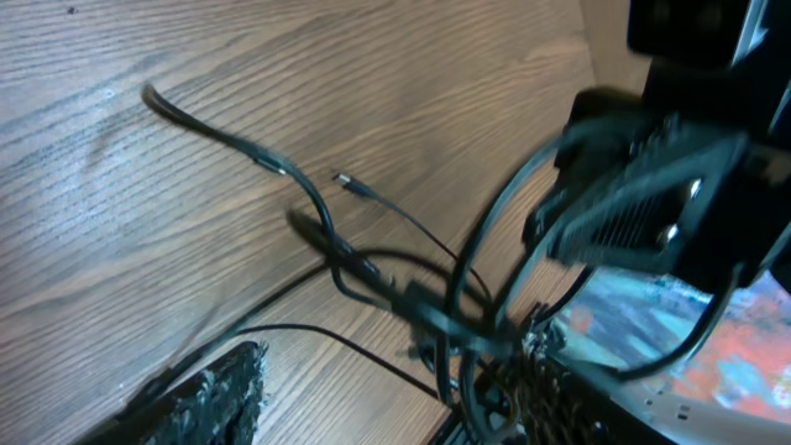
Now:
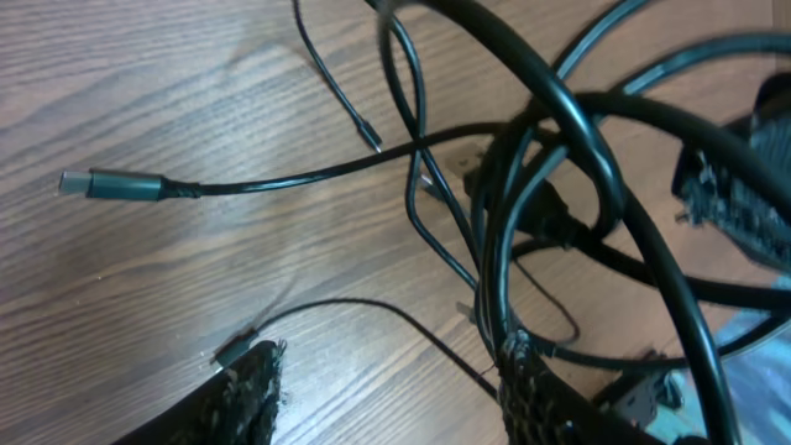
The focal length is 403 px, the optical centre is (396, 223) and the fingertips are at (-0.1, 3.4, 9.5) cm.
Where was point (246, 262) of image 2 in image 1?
[158, 282]
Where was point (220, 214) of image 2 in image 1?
[122, 237]
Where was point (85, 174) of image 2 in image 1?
out of view
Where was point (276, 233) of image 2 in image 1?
[186, 248]
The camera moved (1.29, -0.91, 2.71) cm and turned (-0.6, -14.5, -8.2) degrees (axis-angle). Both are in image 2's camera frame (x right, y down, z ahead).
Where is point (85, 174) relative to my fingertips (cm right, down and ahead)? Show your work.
Match in image 1: out of view, so can't triangulate
Depth by eye ≈ 25.2 cm
Right of the camera ≈ -19.7 cm
Down from the camera ≈ -3.1 cm
From the fingertips = (right, down, depth) - fingertips = (-19.7, -3.1, 25.2) - (-0.1, 3.4, 9.5) = (-19.6, -6.5, 15.7) cm
Between the fingers? no
